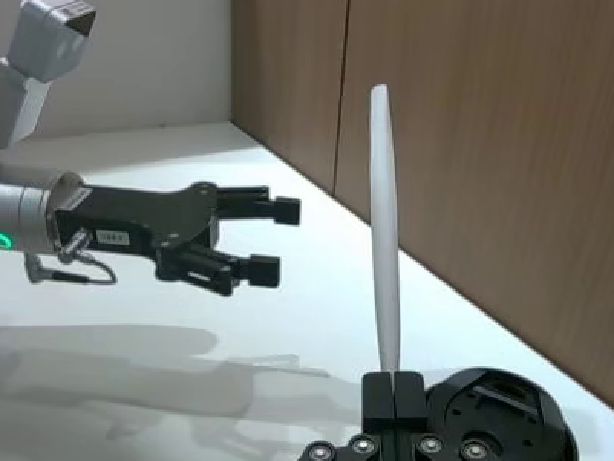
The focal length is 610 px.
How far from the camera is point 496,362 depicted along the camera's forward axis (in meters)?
0.518

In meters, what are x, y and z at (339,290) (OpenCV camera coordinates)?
(0.034, 0.061, 0.614)

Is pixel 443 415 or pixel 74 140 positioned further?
pixel 74 140

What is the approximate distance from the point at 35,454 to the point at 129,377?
3.53 inches

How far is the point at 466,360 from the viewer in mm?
520

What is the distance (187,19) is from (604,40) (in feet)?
2.415

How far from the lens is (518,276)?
54.0 cm

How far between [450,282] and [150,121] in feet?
2.074

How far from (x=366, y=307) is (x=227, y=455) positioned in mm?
224

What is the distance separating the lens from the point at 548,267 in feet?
1.659

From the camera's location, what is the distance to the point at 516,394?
1.056 ft

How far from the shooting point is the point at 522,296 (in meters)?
0.540

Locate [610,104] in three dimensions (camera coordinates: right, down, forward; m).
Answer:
(0.221, -0.092, 0.427)

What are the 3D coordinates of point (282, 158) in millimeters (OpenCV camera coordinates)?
(-36, -111, 956)

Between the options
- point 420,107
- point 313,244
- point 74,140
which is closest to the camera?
point 420,107

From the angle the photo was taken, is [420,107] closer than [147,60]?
Yes

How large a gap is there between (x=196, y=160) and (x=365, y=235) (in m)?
0.318

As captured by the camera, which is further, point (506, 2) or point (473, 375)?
point (506, 2)

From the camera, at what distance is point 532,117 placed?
0.494 metres

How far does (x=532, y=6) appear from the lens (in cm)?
47.5

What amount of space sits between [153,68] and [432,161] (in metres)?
0.573

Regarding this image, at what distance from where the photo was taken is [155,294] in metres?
0.579

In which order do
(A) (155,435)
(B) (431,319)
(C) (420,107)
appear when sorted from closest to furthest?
(A) (155,435) → (B) (431,319) → (C) (420,107)
